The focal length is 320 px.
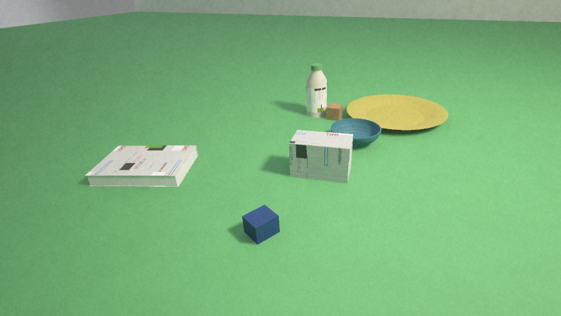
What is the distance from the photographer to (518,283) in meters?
0.416

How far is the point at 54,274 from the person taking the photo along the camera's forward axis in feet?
1.536

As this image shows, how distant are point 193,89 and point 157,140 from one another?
0.436 meters

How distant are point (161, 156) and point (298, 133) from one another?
0.307 metres

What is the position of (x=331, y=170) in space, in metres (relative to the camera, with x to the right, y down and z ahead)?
(0.099, 0.025, 0.627)

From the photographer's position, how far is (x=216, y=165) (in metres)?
0.720

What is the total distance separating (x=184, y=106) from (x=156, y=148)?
35.8cm

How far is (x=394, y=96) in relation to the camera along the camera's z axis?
995 mm

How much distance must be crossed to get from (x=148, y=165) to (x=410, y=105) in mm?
733

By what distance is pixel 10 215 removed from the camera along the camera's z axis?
598mm

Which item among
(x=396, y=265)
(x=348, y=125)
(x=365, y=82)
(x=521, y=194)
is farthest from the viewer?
(x=365, y=82)

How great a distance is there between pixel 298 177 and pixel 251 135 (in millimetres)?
242

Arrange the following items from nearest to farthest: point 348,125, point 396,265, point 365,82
point 396,265, point 348,125, point 365,82

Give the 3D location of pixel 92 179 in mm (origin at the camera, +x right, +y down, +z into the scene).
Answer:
(-384, 43, 662)

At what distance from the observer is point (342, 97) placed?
1063 millimetres

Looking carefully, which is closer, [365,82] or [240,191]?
[240,191]

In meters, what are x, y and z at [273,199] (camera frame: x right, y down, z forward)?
(-0.013, 0.076, 0.600)

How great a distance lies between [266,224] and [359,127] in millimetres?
426

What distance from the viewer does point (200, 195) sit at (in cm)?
62.2

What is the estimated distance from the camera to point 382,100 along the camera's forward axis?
0.986 meters

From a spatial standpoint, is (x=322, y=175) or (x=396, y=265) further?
(x=322, y=175)

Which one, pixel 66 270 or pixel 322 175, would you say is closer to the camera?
pixel 66 270

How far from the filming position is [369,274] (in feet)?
1.444
